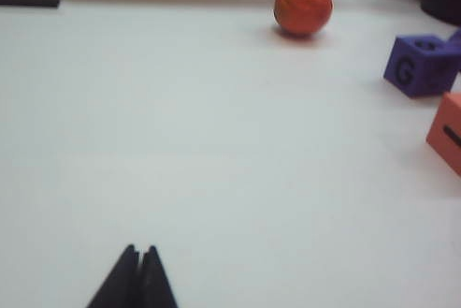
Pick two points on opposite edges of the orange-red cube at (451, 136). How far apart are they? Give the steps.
Physical size ≈ 6.6 cm
Endpoints: (451, 92), (451, 168)
Size in pixels = 168 - 92 = 76 px
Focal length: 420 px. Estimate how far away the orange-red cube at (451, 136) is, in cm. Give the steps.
Distance from the camera = focal length · physical size / size in pixels = 420 · 6.6 / 76 = 36.5 cm
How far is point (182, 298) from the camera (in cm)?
25.0
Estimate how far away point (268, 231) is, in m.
0.30
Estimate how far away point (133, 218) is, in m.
0.30
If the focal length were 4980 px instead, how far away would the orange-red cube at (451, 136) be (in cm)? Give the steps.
Distance from the camera = focal length · physical size / size in pixels = 4980 · 6.6 / 76 = 432.5 cm
